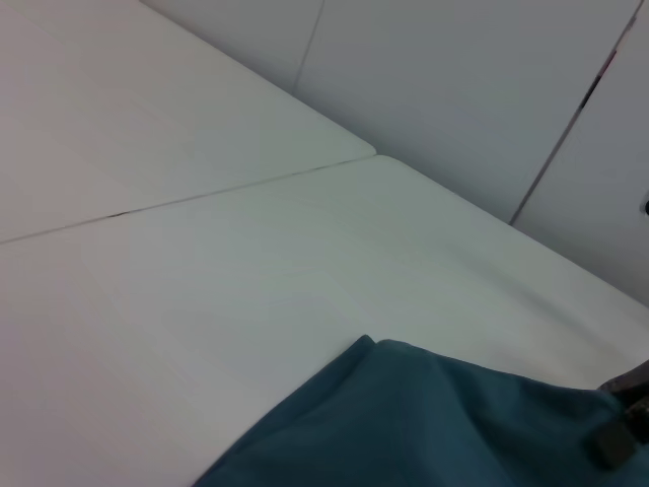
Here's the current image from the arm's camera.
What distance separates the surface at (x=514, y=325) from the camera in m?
0.577
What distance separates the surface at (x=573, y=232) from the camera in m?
0.792
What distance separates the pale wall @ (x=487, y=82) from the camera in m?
0.804
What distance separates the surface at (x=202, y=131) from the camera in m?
0.698
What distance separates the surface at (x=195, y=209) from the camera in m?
0.543
